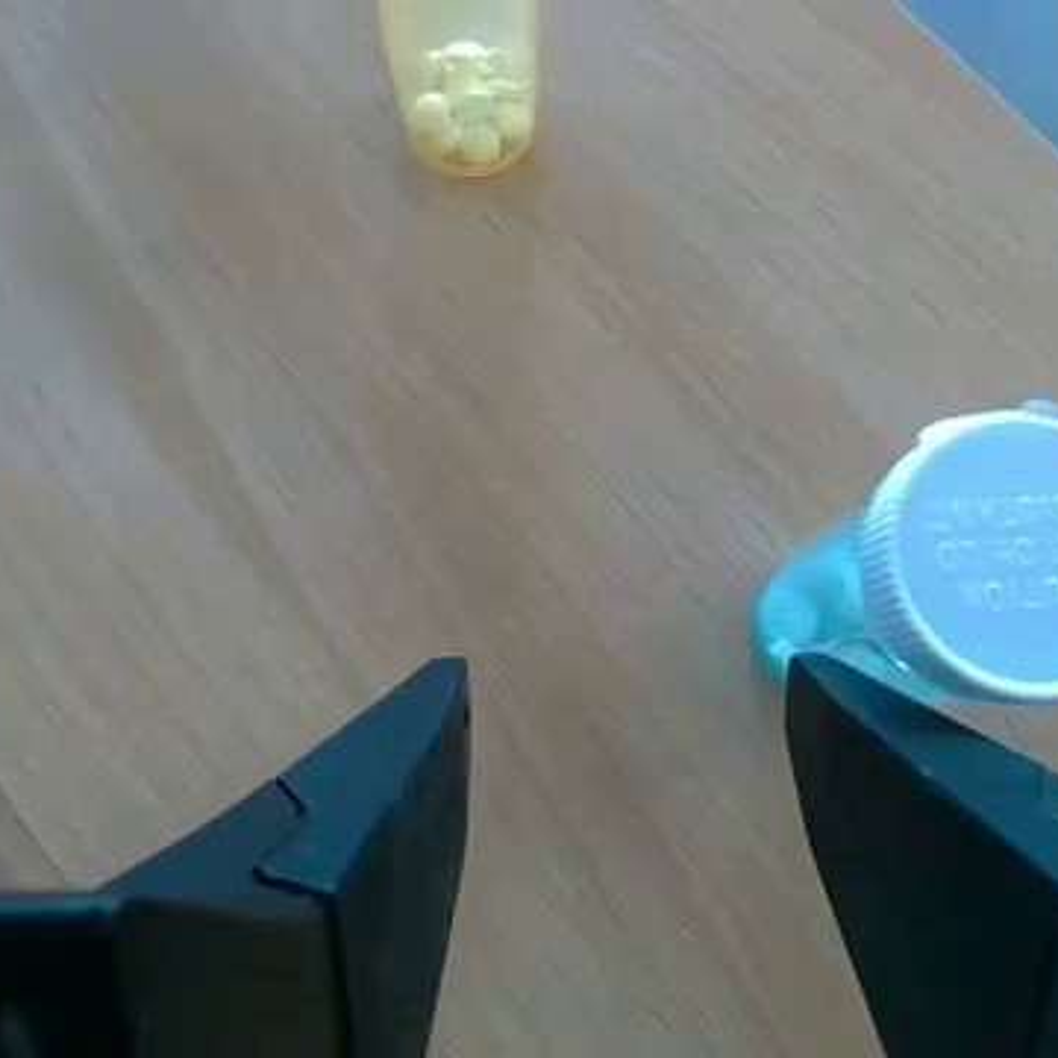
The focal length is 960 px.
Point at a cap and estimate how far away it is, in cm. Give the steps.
Location: (1021, 574)
Edge pixels: (1005, 412), (1030, 702)
Span in the image = sqrt((1030 - 1005)^2 + (702 - 412)^2) = 291 px
Physical span ≈ 2.6 cm
Depth = focal length * physical span / span in the image = 960 * 2.6 / 291 = 8.6 cm
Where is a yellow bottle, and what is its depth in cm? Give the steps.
Location: (459, 42)
Edge pixels: (395, 88), (533, 88)
Span in the image = 533 - 395 = 138 px
Physical span ≈ 2.3 cm
Depth = focal length * physical span / span in the image = 960 * 2.3 / 138 = 16.0 cm
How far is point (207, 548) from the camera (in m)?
0.146
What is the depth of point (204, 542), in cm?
14.6
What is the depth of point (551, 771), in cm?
14.1
